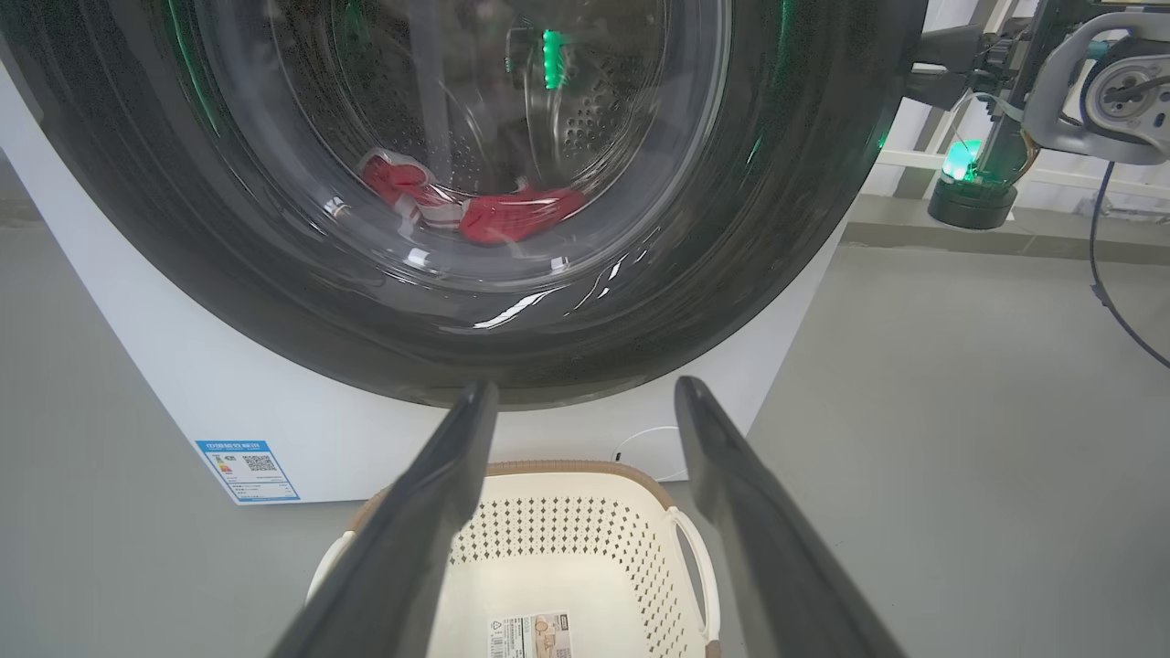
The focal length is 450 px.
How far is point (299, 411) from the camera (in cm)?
41.3
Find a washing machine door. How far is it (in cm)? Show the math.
Position in the image: (229, 275)
Edge pixels: (97, 205), (850, 205)
Apparent size = 850 - 97 = 753 px
Physical size ~ 45.1 cm
Distance from the camera = focal length * physical size / apparent size = 450 * 45.1 / 753 = 27.0 cm
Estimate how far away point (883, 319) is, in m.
0.899
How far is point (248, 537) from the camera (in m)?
0.494
